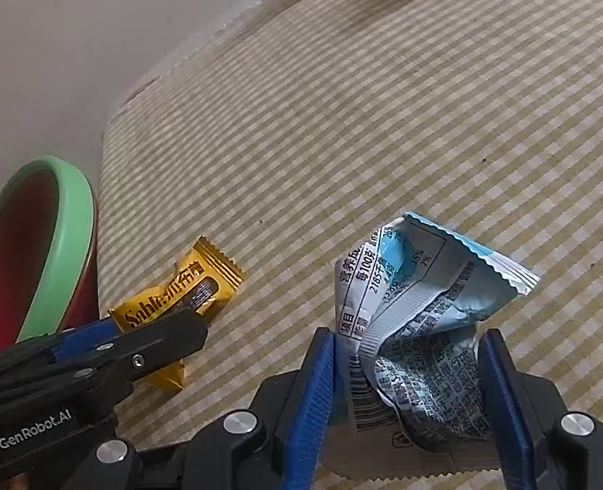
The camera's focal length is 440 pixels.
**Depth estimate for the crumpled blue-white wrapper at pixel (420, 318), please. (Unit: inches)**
4.4 in.

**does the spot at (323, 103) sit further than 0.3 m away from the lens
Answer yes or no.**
No.

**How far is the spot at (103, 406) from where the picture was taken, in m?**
0.119 m.

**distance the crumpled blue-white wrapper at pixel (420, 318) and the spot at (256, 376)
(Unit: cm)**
10.4 cm.

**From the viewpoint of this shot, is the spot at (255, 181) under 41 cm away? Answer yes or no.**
Yes.

